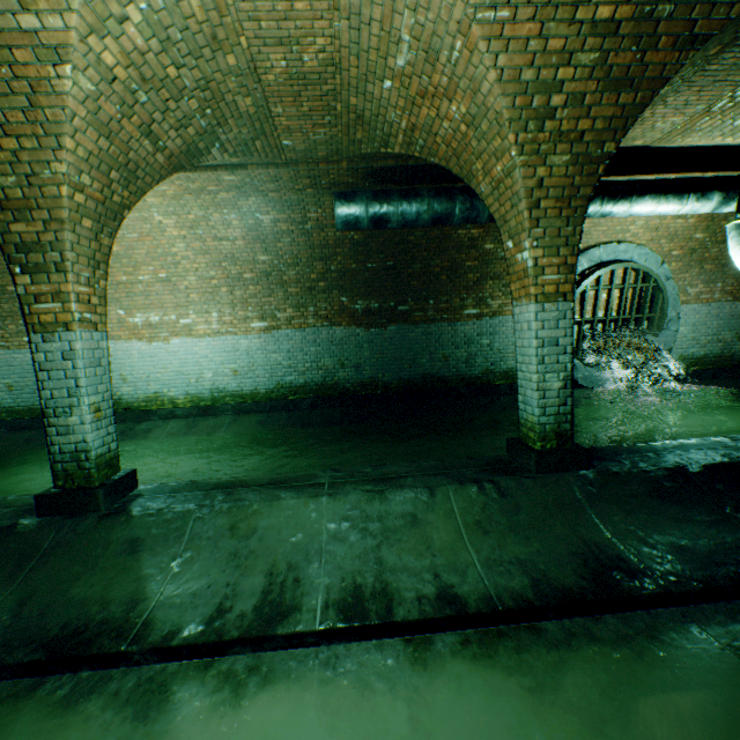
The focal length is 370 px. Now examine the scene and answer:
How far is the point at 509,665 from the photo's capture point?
7.37ft

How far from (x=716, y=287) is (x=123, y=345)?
14286 millimetres

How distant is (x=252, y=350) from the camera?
28.3 feet

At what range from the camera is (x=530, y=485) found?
3756 millimetres

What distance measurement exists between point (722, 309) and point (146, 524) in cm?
1268

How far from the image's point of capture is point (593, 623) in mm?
2518

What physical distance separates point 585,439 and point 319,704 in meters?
6.09

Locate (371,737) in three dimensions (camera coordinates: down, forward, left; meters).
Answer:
(1.88, 1.89, -0.01)

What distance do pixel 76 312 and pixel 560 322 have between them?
4853 millimetres

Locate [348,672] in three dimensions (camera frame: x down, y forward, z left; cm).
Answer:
(185, 227, 13)

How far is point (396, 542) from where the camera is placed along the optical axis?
3256 millimetres

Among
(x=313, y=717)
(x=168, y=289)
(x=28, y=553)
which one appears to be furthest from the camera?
(x=168, y=289)

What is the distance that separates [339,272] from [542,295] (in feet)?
17.6

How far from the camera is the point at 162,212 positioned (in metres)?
7.05

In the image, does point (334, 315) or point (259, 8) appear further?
point (334, 315)

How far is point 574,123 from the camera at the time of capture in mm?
3357

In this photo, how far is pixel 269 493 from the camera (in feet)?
12.7

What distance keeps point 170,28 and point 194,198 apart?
13.3ft

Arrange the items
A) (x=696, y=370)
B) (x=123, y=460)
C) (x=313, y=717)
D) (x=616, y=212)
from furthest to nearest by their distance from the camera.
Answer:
(x=696, y=370) → (x=123, y=460) → (x=616, y=212) → (x=313, y=717)

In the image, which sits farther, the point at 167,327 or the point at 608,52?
the point at 167,327

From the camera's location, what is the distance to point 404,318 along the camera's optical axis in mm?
8766

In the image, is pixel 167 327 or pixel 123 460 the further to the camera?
pixel 167 327

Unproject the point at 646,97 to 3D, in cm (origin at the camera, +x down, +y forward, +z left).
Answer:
(-241, 328, -246)
